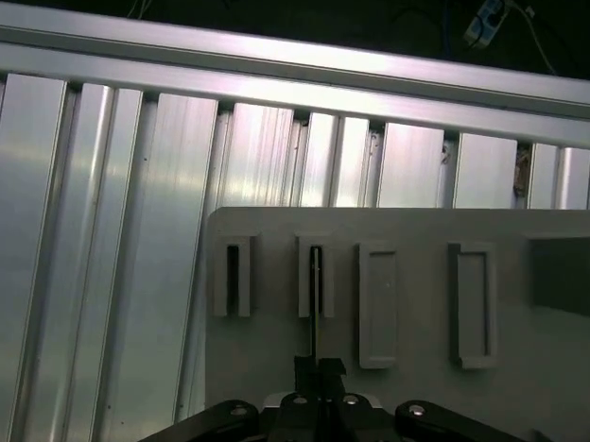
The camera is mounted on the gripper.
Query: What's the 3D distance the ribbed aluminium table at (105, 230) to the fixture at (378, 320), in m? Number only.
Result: 0.144
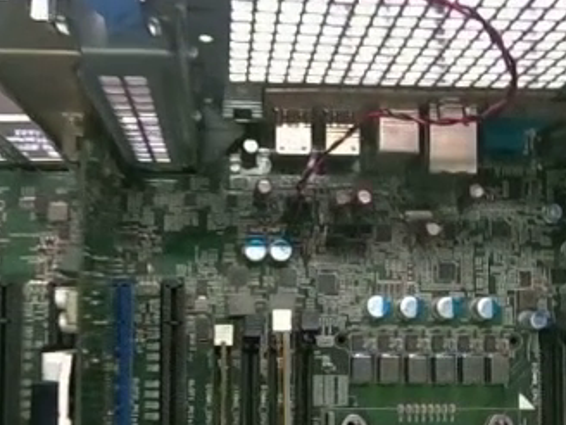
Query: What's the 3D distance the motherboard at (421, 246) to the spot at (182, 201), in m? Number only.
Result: 0.093
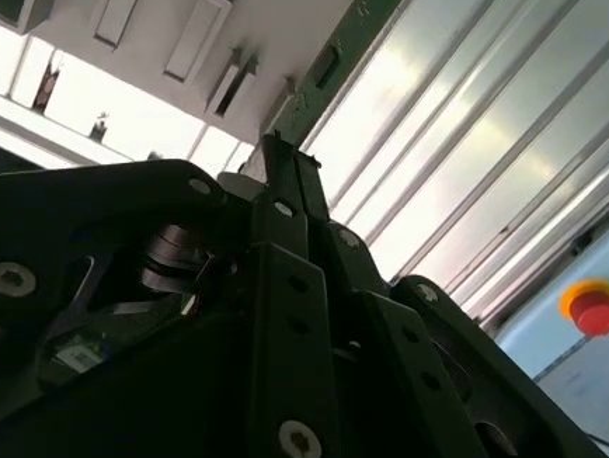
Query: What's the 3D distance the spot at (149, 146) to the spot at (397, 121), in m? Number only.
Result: 0.160
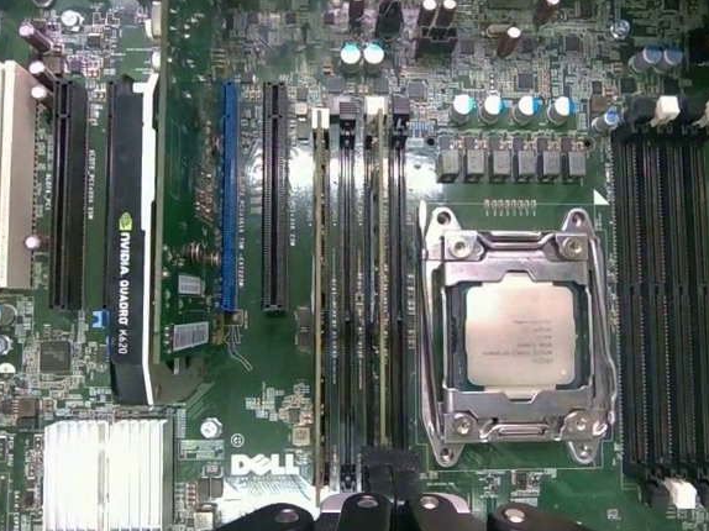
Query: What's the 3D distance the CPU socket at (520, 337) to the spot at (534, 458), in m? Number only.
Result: 0.050
